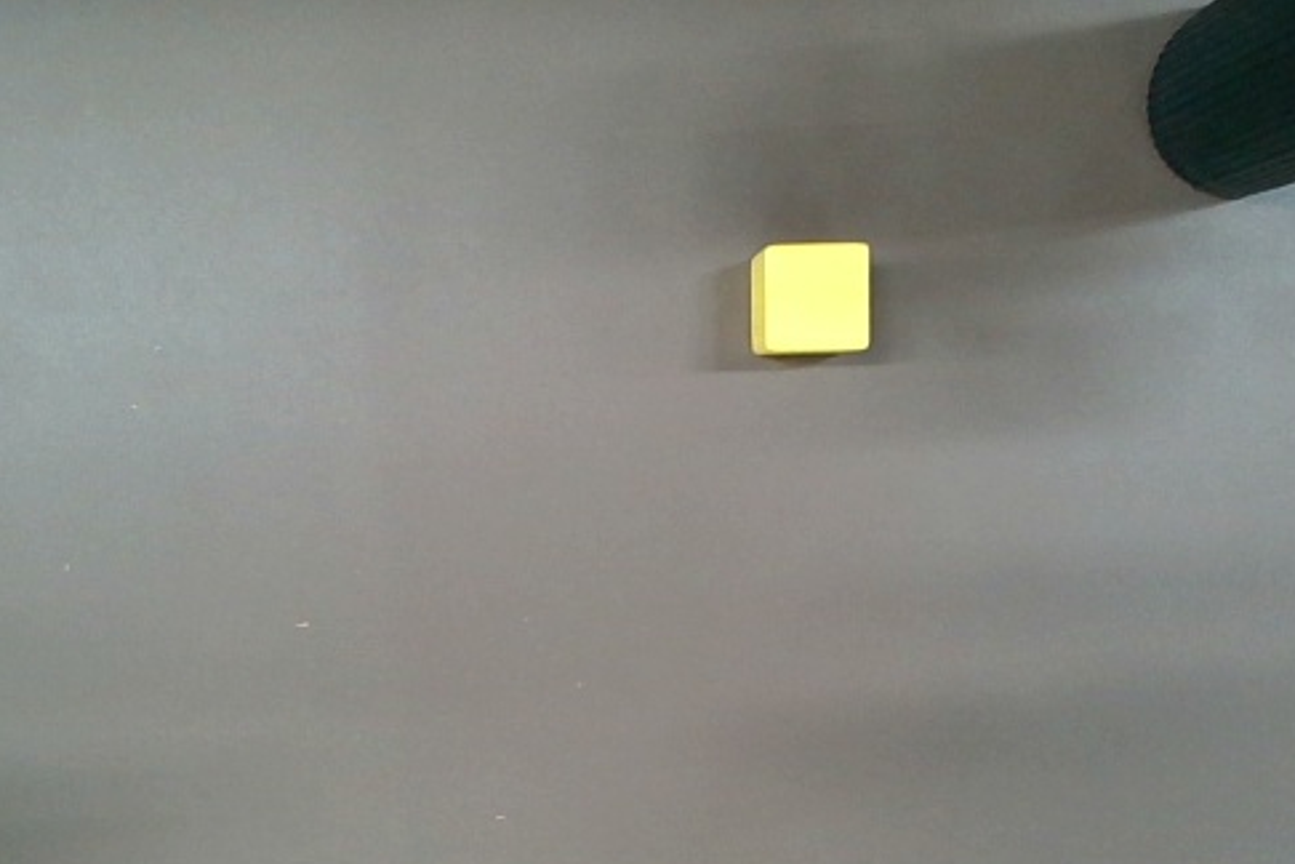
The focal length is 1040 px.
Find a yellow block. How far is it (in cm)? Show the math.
Location: (808, 286)
Edge pixels: (752, 300), (869, 300)
Size in pixels = 869 - 752 = 117 px
True size: about 5.5 cm
Distance = focal length * true size / size in pixels = 1040 * 5.5 / 117 = 48.9 cm
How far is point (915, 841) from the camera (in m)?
0.58
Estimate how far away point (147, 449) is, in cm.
54.7
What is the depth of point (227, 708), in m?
0.57
